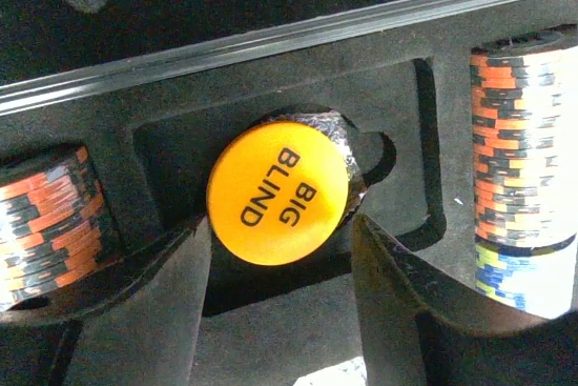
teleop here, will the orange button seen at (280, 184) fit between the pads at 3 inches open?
Yep
